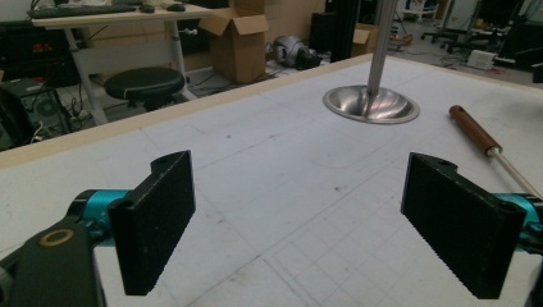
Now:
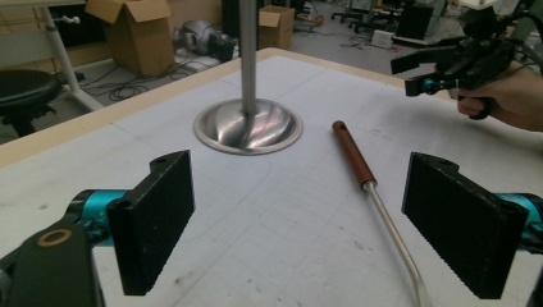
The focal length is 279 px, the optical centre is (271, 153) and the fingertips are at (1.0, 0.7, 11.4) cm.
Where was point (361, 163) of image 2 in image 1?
[484, 134]
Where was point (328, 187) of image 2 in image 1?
[450, 151]
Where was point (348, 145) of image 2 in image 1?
[469, 122]
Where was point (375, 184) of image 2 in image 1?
[501, 150]
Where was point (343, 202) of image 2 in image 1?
[467, 163]
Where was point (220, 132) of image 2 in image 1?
[343, 106]
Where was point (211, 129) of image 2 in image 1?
[337, 104]
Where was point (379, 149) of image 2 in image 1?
[499, 131]
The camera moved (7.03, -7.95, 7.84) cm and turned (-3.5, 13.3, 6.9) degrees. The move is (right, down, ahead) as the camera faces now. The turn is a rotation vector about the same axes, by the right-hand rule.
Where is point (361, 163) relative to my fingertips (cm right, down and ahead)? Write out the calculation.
In image 1: (484, 134)
Lens distortion: small
Without the rotation = (484, 134) rotated by (3.5, -13.3, -6.9) degrees = (393, 102)
Disparity in y = 102 - 163 = -61 px
Pixels from centre = 102 - 153 = -51 px
Depth = (focal length * move down - pixels from centre * move ahead) / disparity = (279 * (-7.95) - (-51) * 7.84) / (-61) = (-2218.05 - (-399.84)) / (-61) = -1818.21 / (-61) = 29.8 cm
Right of the camera = (x - centre x) * depth / focal length = (361 - 271) * 29.8 / 279 = 9.6 cm
Down from the camera = (y - centre y) * depth / focal length = (163 - 153) * 29.8 / 279 = 1.1 cm
Offset = (right, down, depth) - fingertips = (9.6, 1.1, 29.8) - (1.0, 0.7, 11.4) = (8.6, 0.4, 18.4) cm
Between the fingers? no
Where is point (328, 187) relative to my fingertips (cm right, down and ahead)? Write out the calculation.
In image 1: (450, 151)
Lens distortion: small
Without the rotation = (450, 151) rotated by (3.5, -13.3, -6.9) degrees = (368, 119)
Disparity in y = 119 - 187 = -68 px
Pixels from centre = 119 - 153 = -34 px
Depth = (focal length * move down - pixels from centre * move ahead) / disparity = (279 * (-7.95) - (-34) * 7.84) / (-68) = (-2218.05 - (-266.56)) / (-68) = -1951.49 / (-68) = 28.7 cm
Right of the camera = (x - centre x) * depth / focal length = (328 - 271) * 28.7 / 279 = 5.9 cm
Down from the camera = (y - centre y) * depth / focal length = (187 - 153) * 28.7 / 279 = 3.5 cm
Offset = (right, down, depth) - fingertips = (5.9, 3.5, 28.7) - (1.0, 0.7, 11.4) = (4.9, 2.8, 17.3) cm
Between the fingers? no
